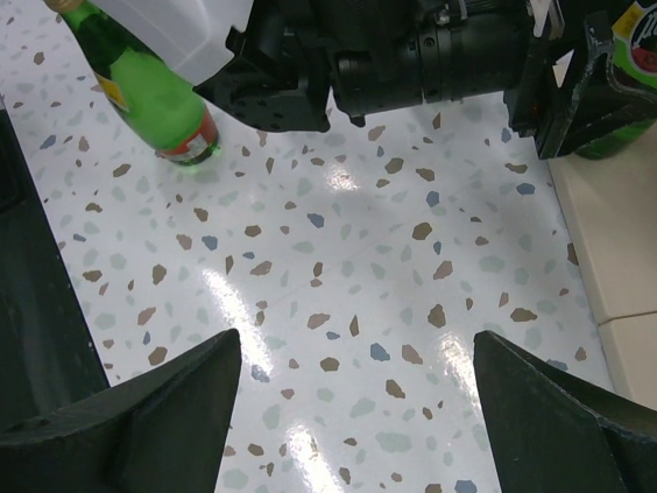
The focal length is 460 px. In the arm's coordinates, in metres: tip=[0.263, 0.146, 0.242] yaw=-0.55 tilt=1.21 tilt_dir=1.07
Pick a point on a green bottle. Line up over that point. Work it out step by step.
Green bottle: at (157, 104)
Going straight down, the gripper lands at: (396, 401)
Error right in the image: about -0.188 m
Error up in the image: about 0.234 m
Image right, in the arm's axes = (cos(yaw), sin(yaw)) = (cos(-0.55), sin(-0.55)) = (0.853, -0.523)
Image up, in the arm's axes = (-sin(yaw), cos(yaw)) = (0.523, 0.853)
Move = error right * image right + error up * image up = -0.188 * (0.853, -0.523) + 0.234 * (0.523, 0.853) = (-0.038, 0.298) m
Goal = tip + move = (0.263, 0.146) + (-0.038, 0.298) = (0.225, 0.444) m
Distance to move = sqrt((-0.038)^2 + 0.298^2) = 0.300 m
Already lined up (within 0.02 m)? 0.300 >= 0.02, so no
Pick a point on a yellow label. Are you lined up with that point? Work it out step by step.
Yellow label: at (111, 87)
Going straight down, the gripper lands at: (396, 401)
Error right in the image: about -0.212 m
Error up in the image: about 0.231 m
Image right, in the arm's axes = (cos(yaw), sin(yaw)) = (cos(-0.55), sin(-0.55)) = (0.853, -0.523)
Image up, in the arm's axes = (-sin(yaw), cos(yaw)) = (0.523, 0.853)
Move = error right * image right + error up * image up = -0.212 * (0.853, -0.523) + 0.231 * (0.523, 0.853) = (-0.060, 0.308) m
Goal = tip + move = (0.263, 0.146) + (-0.060, 0.308) = (0.203, 0.454) m
Distance to move = sqrt((-0.060)^2 + 0.308^2) = 0.314 m
Lined up (within 0.02 m)? 0.314 >= 0.02, so no
